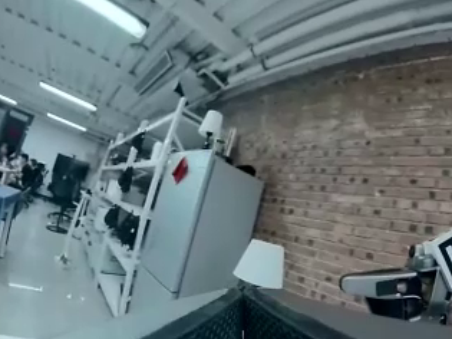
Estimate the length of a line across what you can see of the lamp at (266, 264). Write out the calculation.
Actual size ≈ 19.4 cm
Opposite edges: (240, 258), (284, 269)
Apparent size = sqrt((284 - 240)^2 + (269 - 258)^2) = 45 px
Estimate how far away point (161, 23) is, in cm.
194.2
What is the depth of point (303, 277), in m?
1.237
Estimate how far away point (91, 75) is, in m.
3.238
